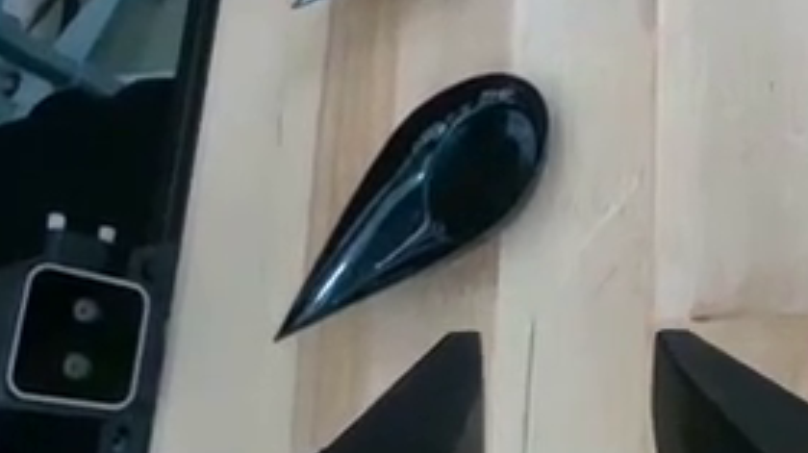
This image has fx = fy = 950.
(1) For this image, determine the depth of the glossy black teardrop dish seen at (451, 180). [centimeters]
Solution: Approximately 25.8 centimeters.
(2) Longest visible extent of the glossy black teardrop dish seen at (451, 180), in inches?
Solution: Approximately 3.7 inches.
